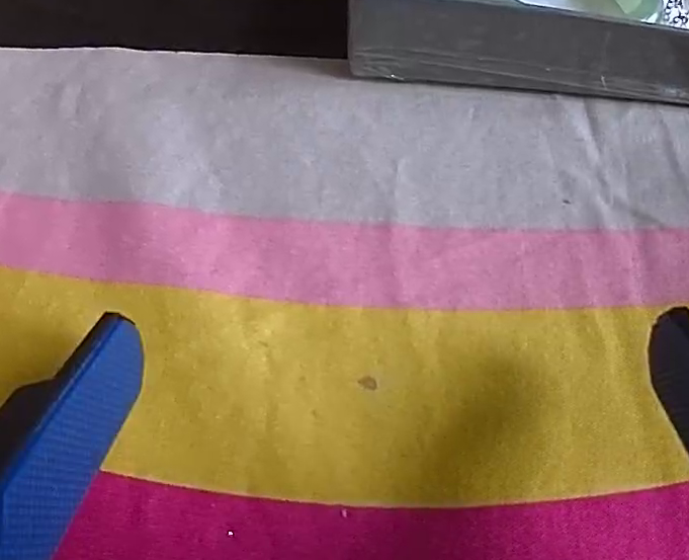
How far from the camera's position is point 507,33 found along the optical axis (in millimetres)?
158

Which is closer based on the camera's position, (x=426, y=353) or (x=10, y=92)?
(x=426, y=353)

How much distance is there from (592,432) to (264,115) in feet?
0.40

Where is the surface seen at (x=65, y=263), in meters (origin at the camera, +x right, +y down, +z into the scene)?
(-0.071, -0.001, 0.148)

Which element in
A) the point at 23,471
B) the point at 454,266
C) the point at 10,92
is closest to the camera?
the point at 23,471

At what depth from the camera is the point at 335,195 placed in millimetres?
160

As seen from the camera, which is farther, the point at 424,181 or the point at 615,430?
the point at 424,181

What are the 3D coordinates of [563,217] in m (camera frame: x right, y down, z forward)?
(0.057, -0.015, 0.156)

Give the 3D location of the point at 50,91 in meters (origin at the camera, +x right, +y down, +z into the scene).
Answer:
(-0.095, -0.055, 0.177)

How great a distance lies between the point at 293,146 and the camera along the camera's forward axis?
16.7 centimetres

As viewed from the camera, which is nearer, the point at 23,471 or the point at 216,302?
the point at 23,471

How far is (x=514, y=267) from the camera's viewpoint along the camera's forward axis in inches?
5.88

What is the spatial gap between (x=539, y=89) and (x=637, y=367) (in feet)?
0.30

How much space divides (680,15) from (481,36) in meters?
0.09

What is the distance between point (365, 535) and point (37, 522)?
0.06 meters

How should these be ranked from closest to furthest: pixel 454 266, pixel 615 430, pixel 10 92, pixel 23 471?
pixel 23 471, pixel 615 430, pixel 454 266, pixel 10 92

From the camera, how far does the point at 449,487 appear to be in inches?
4.87

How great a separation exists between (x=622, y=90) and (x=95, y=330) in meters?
0.16

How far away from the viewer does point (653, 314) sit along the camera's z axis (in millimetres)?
142

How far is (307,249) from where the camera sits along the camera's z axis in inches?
5.96

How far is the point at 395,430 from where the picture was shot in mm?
130

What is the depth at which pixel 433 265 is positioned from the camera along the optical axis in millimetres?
150

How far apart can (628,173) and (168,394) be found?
0.14 metres
